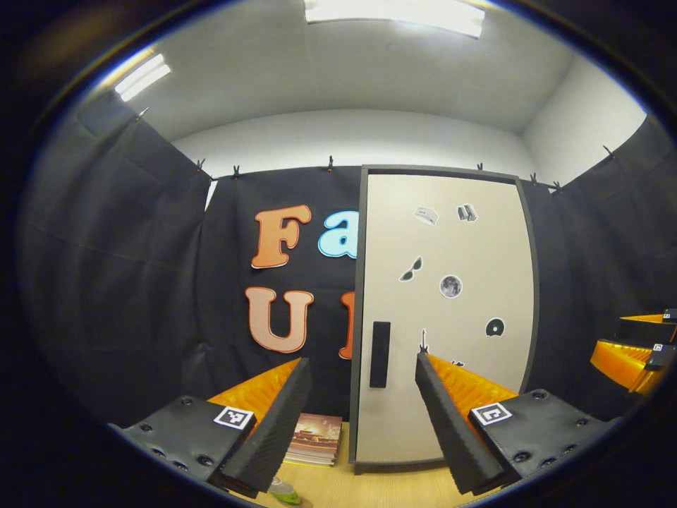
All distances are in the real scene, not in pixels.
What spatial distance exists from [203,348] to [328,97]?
2.29 meters

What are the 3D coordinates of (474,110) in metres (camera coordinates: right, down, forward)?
(1.216, -1.543, 1.391)

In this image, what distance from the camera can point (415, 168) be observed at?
1.472 ft

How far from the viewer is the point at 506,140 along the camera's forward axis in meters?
1.40

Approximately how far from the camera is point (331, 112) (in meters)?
1.69

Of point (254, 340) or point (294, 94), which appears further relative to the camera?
point (294, 94)

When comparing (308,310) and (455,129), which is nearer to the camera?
(308,310)

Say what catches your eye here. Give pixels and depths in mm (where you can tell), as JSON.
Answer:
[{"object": "dark vertical handle", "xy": [380, 354], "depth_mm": 342}, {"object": "tall cabinet", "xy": [403, 395], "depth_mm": 338}, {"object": "table", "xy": [361, 490]}]

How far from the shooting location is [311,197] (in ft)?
3.42

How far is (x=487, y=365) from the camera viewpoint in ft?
1.01

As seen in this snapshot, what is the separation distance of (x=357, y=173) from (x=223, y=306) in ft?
3.20

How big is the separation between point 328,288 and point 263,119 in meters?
2.04

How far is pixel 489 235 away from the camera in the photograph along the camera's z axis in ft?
1.21

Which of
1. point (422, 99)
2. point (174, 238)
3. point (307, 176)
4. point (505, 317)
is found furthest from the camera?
point (422, 99)

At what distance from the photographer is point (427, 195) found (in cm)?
41.8

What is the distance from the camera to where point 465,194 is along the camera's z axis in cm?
39.9

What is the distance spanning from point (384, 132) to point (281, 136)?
88.6cm

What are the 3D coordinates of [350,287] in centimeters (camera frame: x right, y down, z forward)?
(4.6, 14.5, 85.0)
